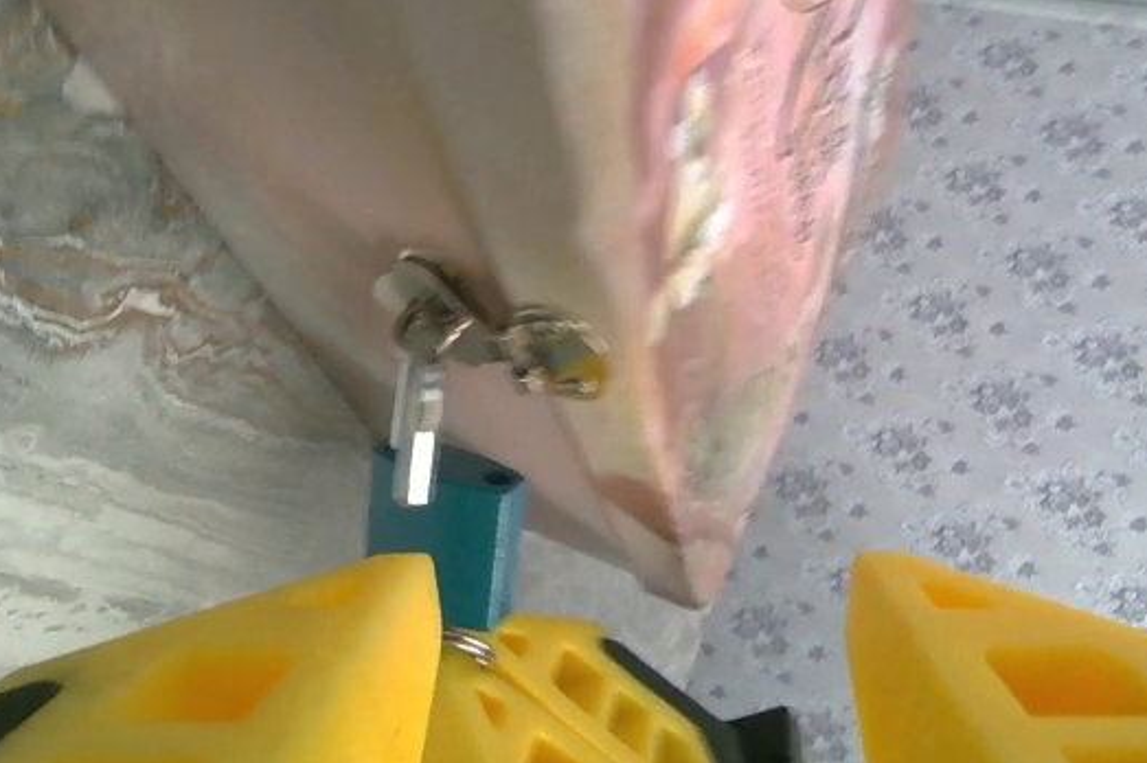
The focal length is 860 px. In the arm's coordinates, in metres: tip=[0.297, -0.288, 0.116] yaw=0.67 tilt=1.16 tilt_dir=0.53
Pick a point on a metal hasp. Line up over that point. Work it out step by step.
Metal hasp: pixel (553, 351)
Where the gripper would land: (29, 363)
Error right in the picture: about 0.023 m
Error up in the picture: about 0.010 m
Picture right, in the arm's axes = (cos(yaw), sin(yaw)) = (cos(0.67), sin(0.67)) = (0.784, 0.621)
Picture up, in the arm's axes = (-sin(yaw), cos(yaw)) = (-0.621, 0.784)
Move = error right * picture right + error up * picture up = 0.023 * (0.784, 0.621) + 0.010 * (-0.621, 0.784) = (0.012, 0.022) m
New position = tip + move = (0.297, -0.288) + (0.012, 0.022) = (0.309, -0.266) m
Length of the move = sqrt(0.012^2 + 0.022^2) = 0.025 m
Lined up to begin with (within 0.02 m)? 0.025 >= 0.02, so no
